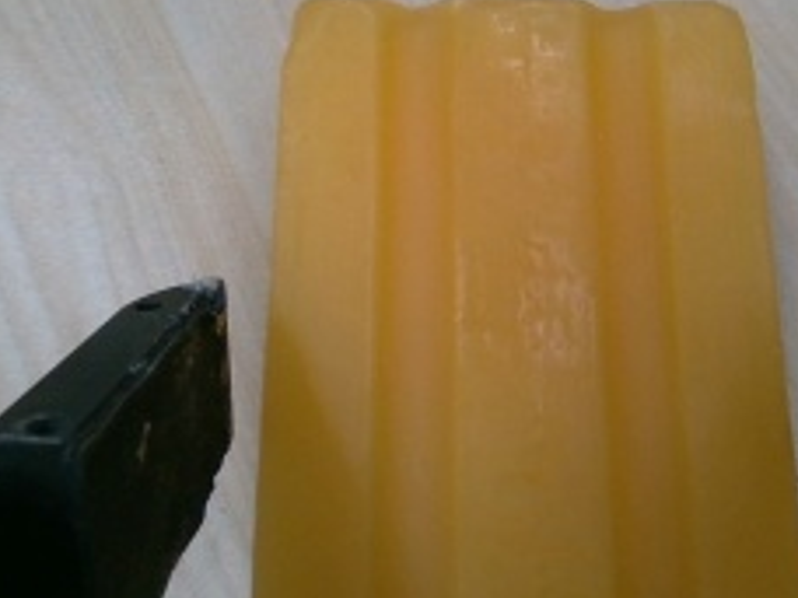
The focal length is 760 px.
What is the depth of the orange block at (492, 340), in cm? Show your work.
Real span ≈ 7.0 cm
Opposite edges: (271, 340), (778, 340)
Span in pixels = 778 - 271 = 507 px
Distance = focal length * real span / span in pixels = 760 * 7.0 / 507 = 10.5 cm
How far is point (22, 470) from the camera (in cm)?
6.0
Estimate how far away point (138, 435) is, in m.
0.070
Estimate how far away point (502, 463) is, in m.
0.100
